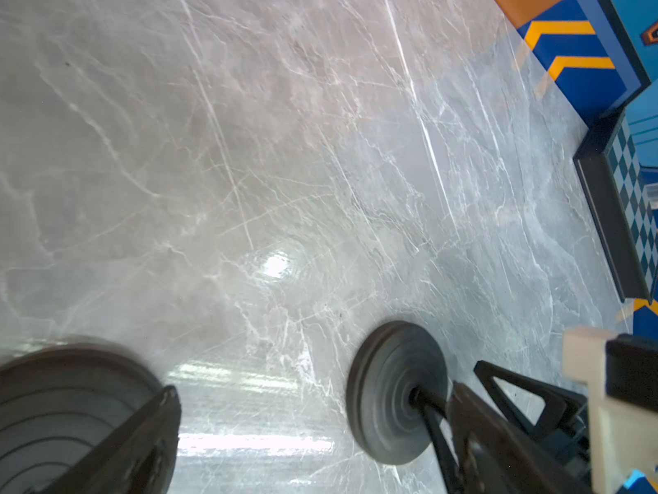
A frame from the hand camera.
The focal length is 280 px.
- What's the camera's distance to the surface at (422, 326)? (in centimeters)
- ~28.2 cm
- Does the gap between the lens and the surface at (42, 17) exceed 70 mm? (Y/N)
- Y
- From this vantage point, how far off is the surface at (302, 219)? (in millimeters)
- ~216 mm
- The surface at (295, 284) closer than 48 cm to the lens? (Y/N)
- Y
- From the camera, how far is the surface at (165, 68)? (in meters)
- ~0.169 m
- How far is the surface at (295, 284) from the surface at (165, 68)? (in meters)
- ~0.160 m
